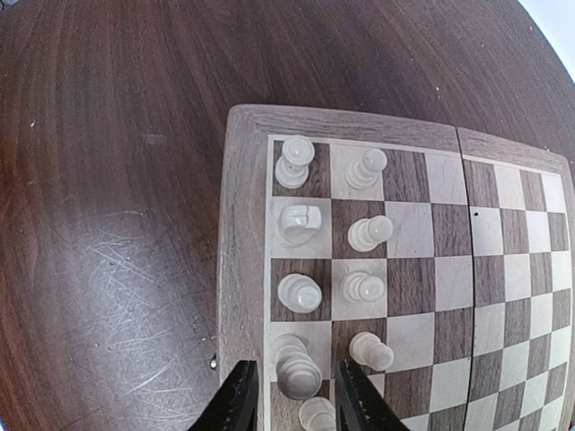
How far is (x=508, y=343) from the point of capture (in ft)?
0.50

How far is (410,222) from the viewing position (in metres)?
0.16

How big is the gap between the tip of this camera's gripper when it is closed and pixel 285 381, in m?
0.005

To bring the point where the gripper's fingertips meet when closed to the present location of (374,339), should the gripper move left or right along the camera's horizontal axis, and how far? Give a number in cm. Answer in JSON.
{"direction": "right", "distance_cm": 3.7}

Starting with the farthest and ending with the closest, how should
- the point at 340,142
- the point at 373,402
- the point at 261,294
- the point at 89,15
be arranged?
the point at 89,15, the point at 340,142, the point at 261,294, the point at 373,402

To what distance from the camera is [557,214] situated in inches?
7.05

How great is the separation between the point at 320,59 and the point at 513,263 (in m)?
0.20

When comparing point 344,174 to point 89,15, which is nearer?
point 344,174

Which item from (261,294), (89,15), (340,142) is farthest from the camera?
(89,15)

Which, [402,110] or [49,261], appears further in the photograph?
[402,110]

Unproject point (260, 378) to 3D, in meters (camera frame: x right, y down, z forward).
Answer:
(-0.015, 0.080, 0.132)

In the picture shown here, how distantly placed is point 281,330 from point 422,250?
0.09 m

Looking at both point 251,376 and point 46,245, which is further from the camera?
point 46,245

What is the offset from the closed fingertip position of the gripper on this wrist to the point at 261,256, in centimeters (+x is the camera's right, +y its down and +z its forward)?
(-1.6, -3.4, 5.2)

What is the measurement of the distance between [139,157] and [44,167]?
76 mm

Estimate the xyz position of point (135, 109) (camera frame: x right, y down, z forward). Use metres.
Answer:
(-0.104, -0.068, 0.176)

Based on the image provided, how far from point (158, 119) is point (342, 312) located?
159 mm

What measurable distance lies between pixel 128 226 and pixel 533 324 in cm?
27.3

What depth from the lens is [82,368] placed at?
0.14 m

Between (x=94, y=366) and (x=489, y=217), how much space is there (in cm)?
26.1

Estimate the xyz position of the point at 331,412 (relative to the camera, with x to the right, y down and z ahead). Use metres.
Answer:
(0.020, 0.099, 0.128)

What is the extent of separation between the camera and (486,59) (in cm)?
23.6

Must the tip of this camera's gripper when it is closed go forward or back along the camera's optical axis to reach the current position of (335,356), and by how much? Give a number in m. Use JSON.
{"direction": "forward", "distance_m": 0.046}

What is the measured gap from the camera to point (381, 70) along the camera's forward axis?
208 mm

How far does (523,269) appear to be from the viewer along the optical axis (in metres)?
0.16

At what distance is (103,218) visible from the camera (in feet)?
0.53

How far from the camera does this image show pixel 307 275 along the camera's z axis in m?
0.14
